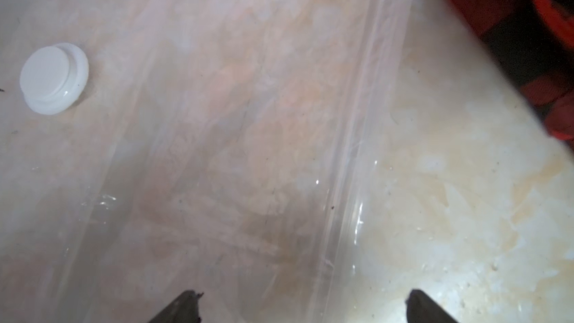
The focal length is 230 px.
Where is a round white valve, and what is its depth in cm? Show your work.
Location: (55, 69)
Endpoints: (45, 47), (65, 108)
Span in the image = √((65 - 45)² + (108 - 47)²) = 64 px
True span ≈ 4.8 cm
Depth = focal length · true span / span in the image = 230 · 4.8 / 64 = 17.2 cm
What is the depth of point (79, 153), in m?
0.172
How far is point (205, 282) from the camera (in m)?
0.150
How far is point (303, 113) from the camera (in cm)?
16.1
